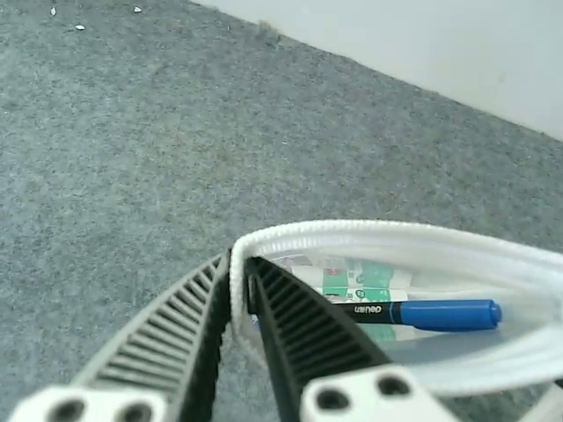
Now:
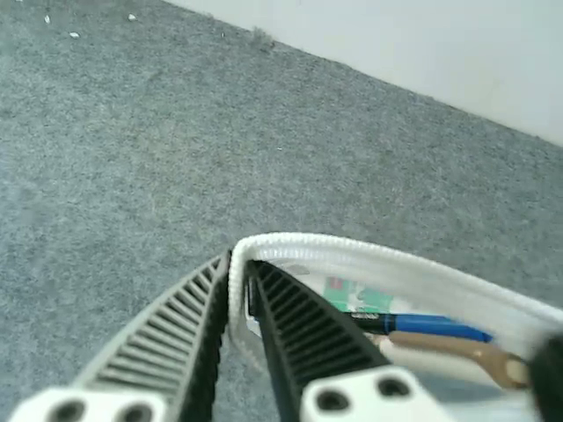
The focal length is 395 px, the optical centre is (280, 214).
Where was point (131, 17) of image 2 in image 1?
[136, 9]
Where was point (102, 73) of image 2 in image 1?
[108, 66]
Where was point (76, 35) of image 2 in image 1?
[82, 28]
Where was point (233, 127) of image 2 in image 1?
[238, 121]
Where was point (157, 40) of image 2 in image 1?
[162, 32]
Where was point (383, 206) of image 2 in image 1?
[387, 201]
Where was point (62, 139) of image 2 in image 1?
[68, 132]
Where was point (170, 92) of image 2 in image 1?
[175, 86]
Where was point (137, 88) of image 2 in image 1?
[143, 81]
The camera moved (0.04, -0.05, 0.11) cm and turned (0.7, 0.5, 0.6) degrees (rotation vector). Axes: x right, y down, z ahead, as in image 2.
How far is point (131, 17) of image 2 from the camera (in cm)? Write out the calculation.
In image 1: (136, 9)
Lens distortion: small
Without the rotation = (136, 9) rotated by (-0.7, -0.5, -0.6) degrees = (131, 16)
Parallax in y = 16 - 17 = -1 px, too small to triangulate
Depth ~ 41.0 cm
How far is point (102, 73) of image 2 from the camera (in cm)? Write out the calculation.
In image 1: (108, 66)
Lens distortion: small
Without the rotation = (108, 66) rotated by (-0.7, -0.5, -0.6) degrees = (103, 73)
Parallax in x = 103 - 102 = 1 px, too small to triangulate
Depth ~ 37.4 cm
